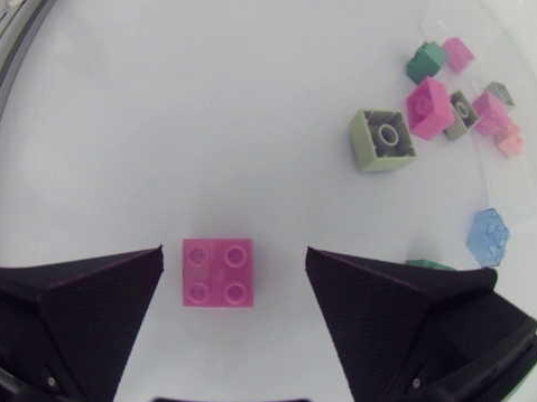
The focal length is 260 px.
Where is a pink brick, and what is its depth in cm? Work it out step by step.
Position in the image: (216, 258)
Opposite edges: (183, 273), (251, 273)
Size in pixels = 251 - 183 = 68 px
Real size ≈ 3.0 cm
Distance from the camera = focal length × real size / size in pixels = 260 × 3.0 / 68 = 11.5 cm
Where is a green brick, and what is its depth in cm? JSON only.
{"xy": [425, 65], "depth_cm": 13.9}
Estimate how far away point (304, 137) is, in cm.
14.5
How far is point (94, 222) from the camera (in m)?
0.131
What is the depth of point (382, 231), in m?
0.130
